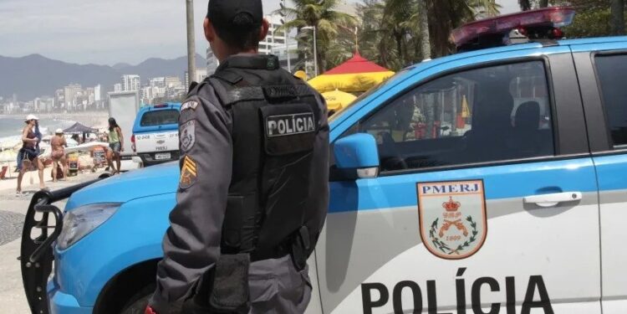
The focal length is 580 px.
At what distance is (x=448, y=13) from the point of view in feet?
66.7

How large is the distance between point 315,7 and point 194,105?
37.5m

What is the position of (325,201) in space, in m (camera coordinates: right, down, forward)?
(0.04, 0.16, 2.01)

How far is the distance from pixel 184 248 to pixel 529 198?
1.61 m

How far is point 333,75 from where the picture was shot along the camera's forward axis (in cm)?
1614

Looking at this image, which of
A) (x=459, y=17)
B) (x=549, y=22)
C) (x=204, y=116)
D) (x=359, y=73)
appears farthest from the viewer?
(x=459, y=17)

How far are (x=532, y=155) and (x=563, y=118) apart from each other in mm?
217

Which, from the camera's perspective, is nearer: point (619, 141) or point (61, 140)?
point (619, 141)

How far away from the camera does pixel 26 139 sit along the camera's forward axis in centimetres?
1238

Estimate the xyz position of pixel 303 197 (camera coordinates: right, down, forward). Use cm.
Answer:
(-3, 13, 183)

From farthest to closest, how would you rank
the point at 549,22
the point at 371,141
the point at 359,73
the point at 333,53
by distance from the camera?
1. the point at 333,53
2. the point at 359,73
3. the point at 549,22
4. the point at 371,141

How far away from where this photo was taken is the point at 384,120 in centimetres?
279

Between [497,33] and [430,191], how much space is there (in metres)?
1.05

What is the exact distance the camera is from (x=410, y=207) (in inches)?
102

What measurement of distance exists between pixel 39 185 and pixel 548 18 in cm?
1456

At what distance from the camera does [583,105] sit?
104 inches

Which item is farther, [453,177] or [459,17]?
[459,17]

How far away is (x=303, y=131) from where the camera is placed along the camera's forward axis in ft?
5.91

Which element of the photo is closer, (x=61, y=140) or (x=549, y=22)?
(x=549, y=22)

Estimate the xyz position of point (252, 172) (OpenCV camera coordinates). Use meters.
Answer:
(-0.18, 0.04, 1.70)

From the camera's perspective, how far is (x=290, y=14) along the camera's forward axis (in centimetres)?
3922

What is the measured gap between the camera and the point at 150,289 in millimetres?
2789

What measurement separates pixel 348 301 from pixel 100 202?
4.25ft
